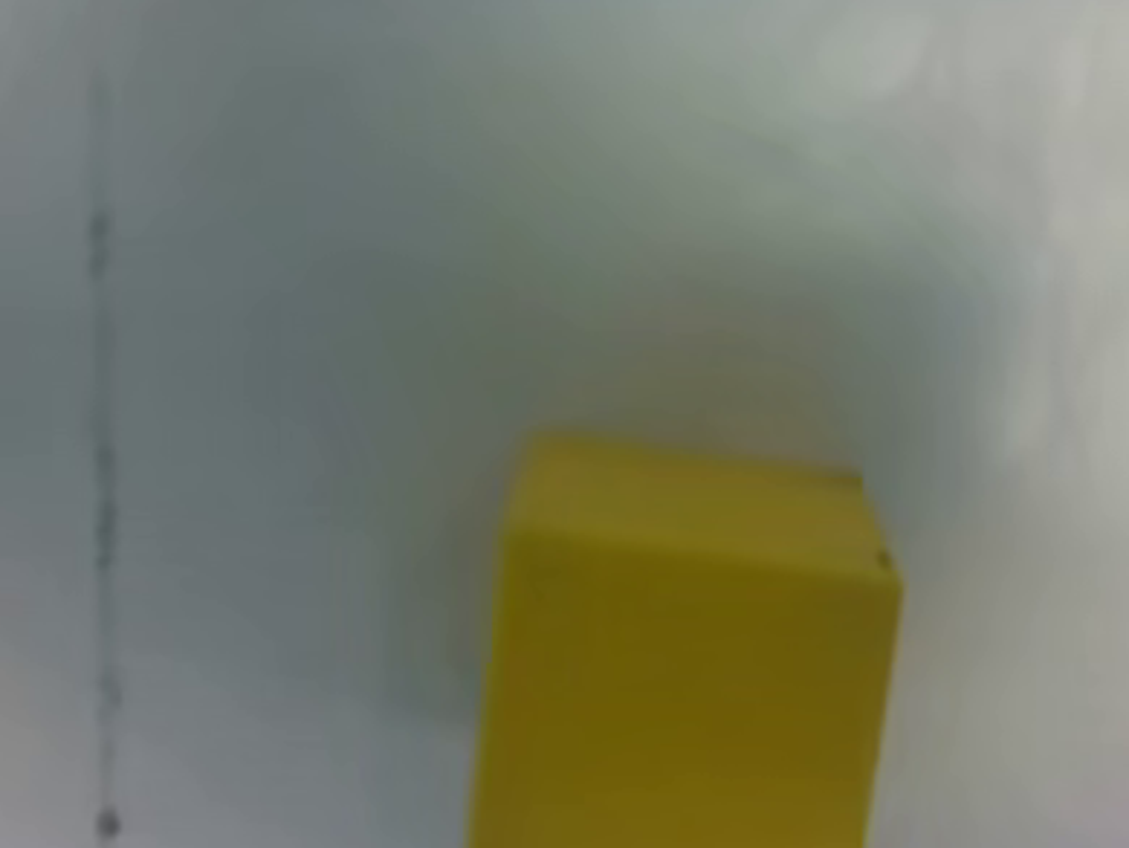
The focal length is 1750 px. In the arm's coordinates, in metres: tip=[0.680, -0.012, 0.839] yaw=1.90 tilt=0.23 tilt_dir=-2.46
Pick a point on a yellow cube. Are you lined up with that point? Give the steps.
Yellow cube: at (681, 693)
Going straight down, the gripper lands at: (593, 345)
Offset right in the picture ≈ 0.010 m
Offset up in the picture ≈ -0.029 m
Picture right, in the arm's axes = (cos(yaw), sin(yaw)) = (cos(1.90), sin(1.90)) = (-0.323, 0.946)
Picture up, in the arm's axes = (-sin(yaw), cos(yaw)) = (-0.946, -0.323)
Move = offset right × picture right + offset up × picture up = 0.010 × (-0.323, 0.946) + (-0.029) × (-0.946, -0.323) = (0.024, 0.019) m
New position = tip + move = (0.680, -0.012) + (0.024, 0.019) = (0.704, 0.007) m
Length of the move = √(0.024² + 0.019²) = 0.031 m
Lined up (within 0.02 m)? 0.031 ≥ 0.02, so no
